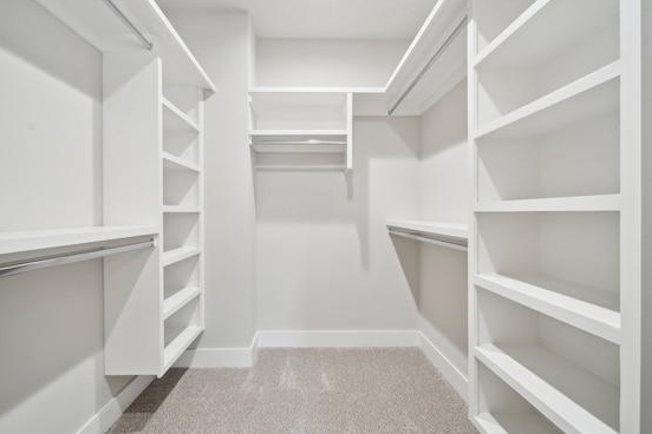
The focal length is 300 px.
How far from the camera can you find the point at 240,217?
6.71 feet

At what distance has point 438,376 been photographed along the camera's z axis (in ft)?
6.57

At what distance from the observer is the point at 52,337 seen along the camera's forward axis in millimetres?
1118

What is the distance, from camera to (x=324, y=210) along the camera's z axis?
2426 mm

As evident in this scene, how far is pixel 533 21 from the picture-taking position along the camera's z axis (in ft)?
2.91

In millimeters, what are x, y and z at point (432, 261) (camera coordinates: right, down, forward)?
(773, 322, 2239)

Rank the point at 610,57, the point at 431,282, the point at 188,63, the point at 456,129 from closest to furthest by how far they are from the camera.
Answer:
the point at 610,57 < the point at 188,63 < the point at 456,129 < the point at 431,282

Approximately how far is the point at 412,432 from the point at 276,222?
1.58 m

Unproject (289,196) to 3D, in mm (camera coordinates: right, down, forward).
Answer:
(-300, -170, 2390)

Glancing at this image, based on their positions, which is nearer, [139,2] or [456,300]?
[139,2]

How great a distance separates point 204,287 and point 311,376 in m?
0.93

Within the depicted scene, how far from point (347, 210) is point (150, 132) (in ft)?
4.96

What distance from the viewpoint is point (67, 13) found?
111 cm

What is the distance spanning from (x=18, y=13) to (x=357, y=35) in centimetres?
202

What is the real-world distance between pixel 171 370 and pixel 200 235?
94 cm

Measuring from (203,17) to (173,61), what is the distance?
655 millimetres

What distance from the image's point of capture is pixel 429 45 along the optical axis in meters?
1.52

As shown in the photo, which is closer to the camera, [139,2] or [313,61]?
[139,2]

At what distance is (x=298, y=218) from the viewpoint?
7.89 ft

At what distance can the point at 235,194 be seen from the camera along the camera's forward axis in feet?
6.68

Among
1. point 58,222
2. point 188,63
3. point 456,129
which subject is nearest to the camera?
point 58,222

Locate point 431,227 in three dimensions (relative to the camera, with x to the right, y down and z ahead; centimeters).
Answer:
(53, 5, 154)

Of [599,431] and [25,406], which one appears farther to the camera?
[25,406]
